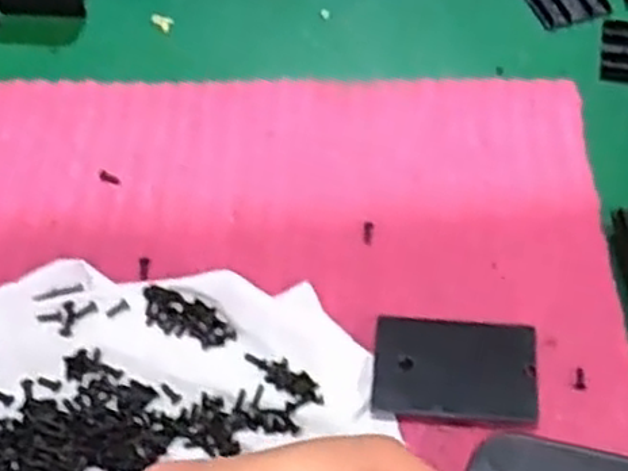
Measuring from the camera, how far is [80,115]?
1.263ft

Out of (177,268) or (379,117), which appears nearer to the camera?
(177,268)

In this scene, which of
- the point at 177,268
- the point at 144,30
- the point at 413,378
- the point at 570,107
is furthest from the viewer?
the point at 144,30

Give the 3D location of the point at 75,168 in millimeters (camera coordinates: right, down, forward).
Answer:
(-93, -26, 367)

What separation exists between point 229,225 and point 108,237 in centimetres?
4.5

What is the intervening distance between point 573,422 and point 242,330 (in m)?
0.117

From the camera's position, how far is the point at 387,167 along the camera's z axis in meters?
0.361

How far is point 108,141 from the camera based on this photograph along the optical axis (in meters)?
0.375

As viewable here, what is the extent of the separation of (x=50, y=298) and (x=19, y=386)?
0.111 feet

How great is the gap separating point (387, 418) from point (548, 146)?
0.447 feet

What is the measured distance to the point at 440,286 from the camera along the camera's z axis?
0.329 meters

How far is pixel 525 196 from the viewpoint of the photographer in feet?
1.146

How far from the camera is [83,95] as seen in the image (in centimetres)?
39.3

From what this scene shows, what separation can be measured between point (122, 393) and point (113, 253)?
59 mm

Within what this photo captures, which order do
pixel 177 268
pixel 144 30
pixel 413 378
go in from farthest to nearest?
pixel 144 30 > pixel 177 268 > pixel 413 378

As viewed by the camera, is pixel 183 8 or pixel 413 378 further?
pixel 183 8

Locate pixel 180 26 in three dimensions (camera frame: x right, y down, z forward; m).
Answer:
(-0.060, -0.096, 0.424)

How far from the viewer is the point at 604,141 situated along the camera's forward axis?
38.0cm

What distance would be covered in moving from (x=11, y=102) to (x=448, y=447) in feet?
0.761

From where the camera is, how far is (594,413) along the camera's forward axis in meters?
0.298

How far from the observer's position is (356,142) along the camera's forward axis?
36.9 cm

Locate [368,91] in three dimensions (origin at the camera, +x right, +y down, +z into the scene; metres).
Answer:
(0.024, -0.062, 0.386)

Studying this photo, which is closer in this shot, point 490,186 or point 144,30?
point 490,186
